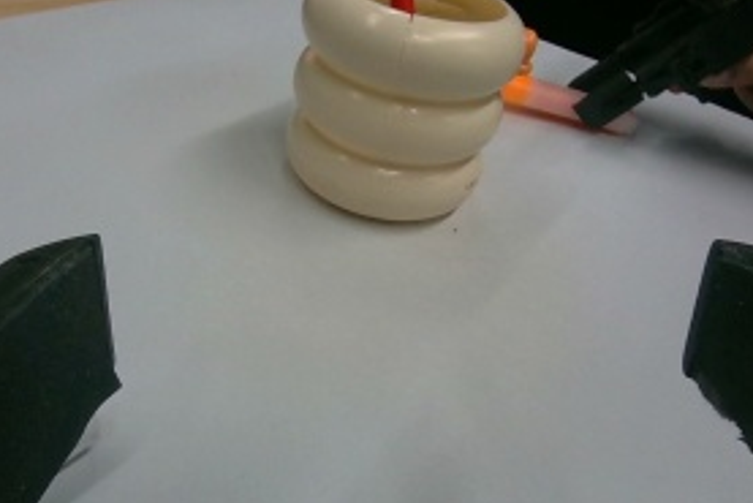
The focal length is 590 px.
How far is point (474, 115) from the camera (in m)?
0.261
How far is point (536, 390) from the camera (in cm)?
22.6
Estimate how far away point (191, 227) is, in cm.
26.5
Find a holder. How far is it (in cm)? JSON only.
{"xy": [406, 101], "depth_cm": 25.1}
